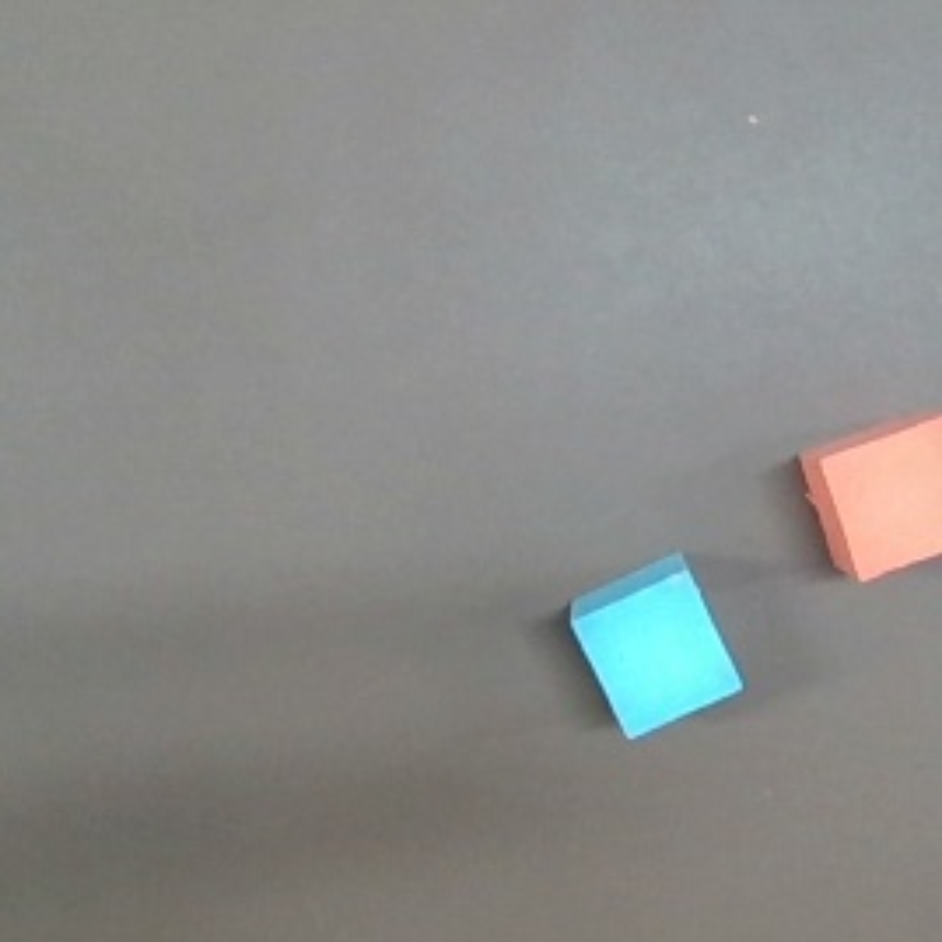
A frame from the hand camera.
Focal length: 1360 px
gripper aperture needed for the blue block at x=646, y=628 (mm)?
57 millimeters
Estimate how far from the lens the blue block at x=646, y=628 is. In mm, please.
611 millimeters
